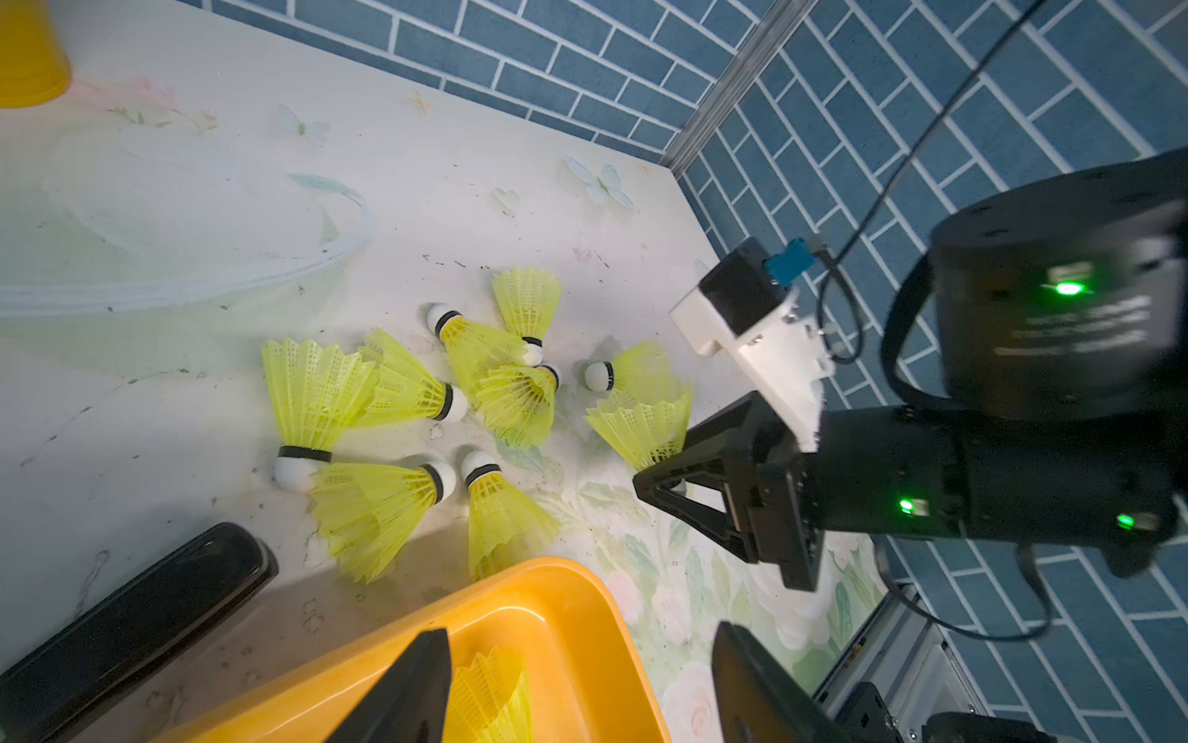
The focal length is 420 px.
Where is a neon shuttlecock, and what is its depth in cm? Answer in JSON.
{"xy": [373, 501], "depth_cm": 21.6}
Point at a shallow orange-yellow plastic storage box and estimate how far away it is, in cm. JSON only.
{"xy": [542, 610], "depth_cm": 28.3}
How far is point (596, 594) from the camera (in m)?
0.25
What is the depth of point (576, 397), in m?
0.39
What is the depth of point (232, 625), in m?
0.21
